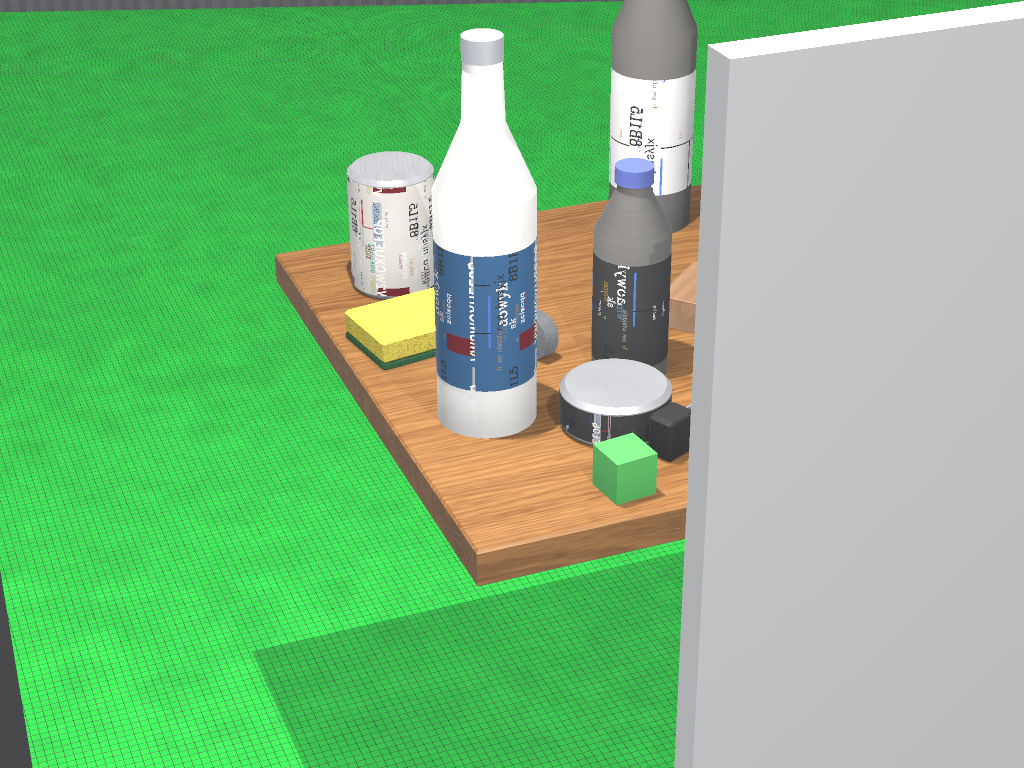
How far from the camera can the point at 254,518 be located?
8.002ft

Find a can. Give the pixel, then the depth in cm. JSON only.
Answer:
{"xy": [391, 223], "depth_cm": 158.3}

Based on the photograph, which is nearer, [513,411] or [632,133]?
[513,411]

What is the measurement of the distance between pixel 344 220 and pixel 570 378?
1900mm

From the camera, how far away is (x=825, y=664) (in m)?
0.959

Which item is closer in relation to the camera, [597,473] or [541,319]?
[597,473]

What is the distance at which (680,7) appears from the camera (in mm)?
1651

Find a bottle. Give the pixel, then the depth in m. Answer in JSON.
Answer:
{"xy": [485, 260], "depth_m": 1.343}

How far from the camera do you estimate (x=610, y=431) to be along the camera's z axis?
1.389 m

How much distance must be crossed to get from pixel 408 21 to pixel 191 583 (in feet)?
7.237

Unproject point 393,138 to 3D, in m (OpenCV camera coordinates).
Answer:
(-0.227, -0.471, 3.611)

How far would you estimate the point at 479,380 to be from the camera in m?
1.391

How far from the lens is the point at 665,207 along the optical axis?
1.724m

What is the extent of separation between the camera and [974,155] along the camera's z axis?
846 mm

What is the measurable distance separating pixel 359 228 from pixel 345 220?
1689mm

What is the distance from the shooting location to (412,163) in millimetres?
1602

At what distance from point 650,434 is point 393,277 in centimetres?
32.9

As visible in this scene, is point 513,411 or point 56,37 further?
point 56,37

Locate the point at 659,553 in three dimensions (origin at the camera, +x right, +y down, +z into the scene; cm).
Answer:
(18.5, 21.3, 236.3)
